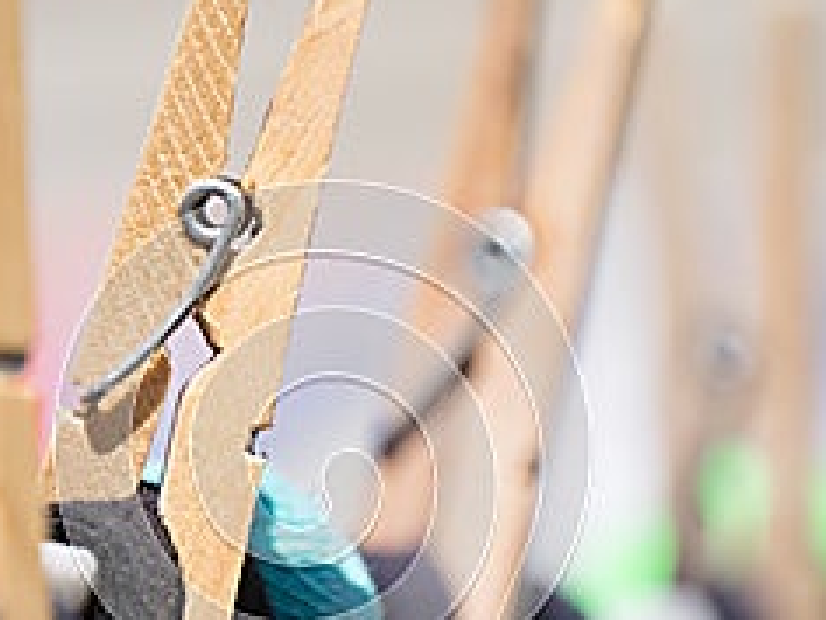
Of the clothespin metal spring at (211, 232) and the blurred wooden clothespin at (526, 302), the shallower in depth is the clothespin metal spring.
